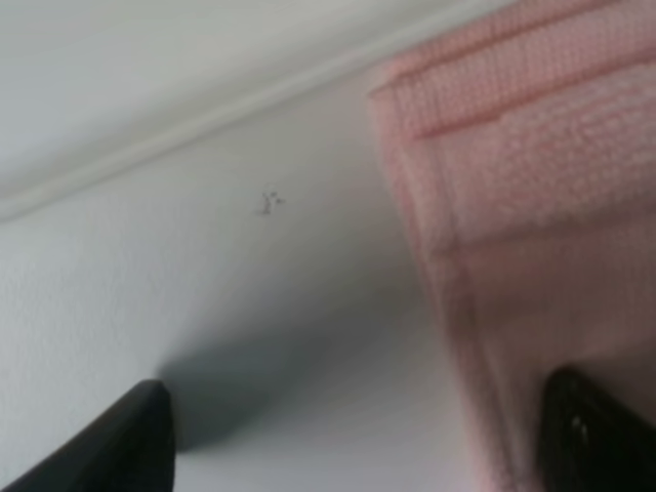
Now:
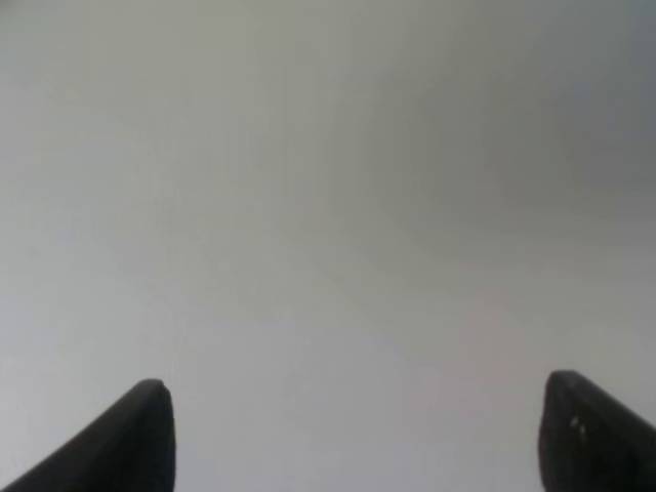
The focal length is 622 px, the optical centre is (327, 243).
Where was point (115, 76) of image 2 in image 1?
out of view
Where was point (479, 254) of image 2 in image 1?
out of view
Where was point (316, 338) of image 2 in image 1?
out of view
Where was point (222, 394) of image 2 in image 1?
out of view
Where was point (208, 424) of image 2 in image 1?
out of view
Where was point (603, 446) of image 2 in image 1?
on the gripper
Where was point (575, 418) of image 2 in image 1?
on the gripper
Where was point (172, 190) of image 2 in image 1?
out of view
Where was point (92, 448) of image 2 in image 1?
on the gripper
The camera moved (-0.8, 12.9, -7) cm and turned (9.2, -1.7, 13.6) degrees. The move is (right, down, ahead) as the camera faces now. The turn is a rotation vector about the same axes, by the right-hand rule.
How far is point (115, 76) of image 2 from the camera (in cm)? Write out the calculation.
In image 1: out of view, so can't triangulate
Depth ≈ 19.0 cm
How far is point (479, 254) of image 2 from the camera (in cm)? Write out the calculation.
In image 1: out of view, so can't triangulate
Depth ≈ 20.3 cm
